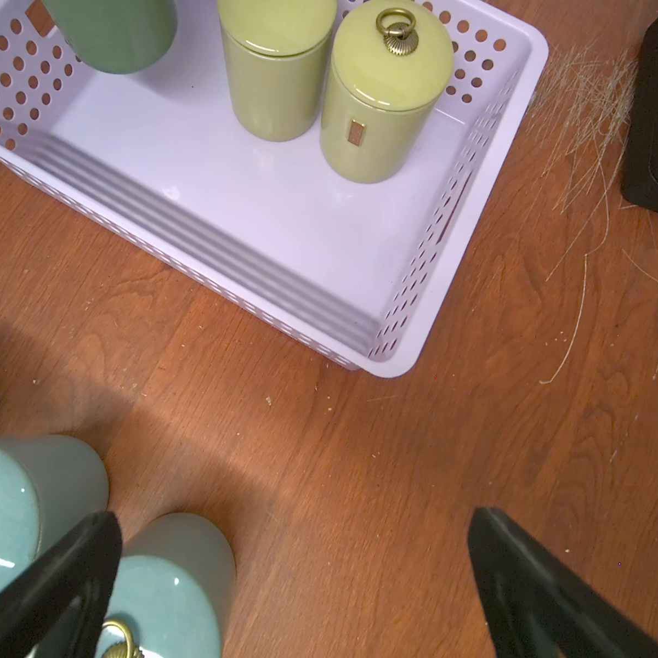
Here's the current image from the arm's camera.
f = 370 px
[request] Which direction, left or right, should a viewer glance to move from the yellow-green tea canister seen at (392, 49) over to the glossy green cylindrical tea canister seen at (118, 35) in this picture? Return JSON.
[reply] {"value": "left"}
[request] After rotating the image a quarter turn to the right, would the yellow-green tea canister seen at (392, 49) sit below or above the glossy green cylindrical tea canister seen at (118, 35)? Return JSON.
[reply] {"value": "below"}
